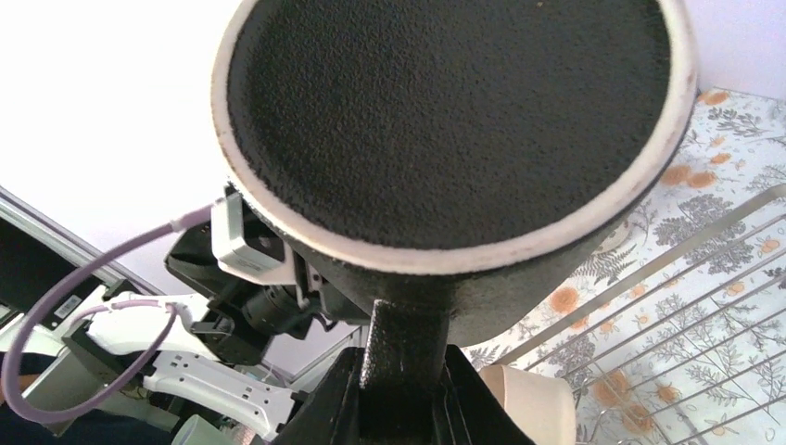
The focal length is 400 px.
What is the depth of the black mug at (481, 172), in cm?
5.8
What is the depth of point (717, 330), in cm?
39.4
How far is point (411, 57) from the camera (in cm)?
6.6
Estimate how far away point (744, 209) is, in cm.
40.7
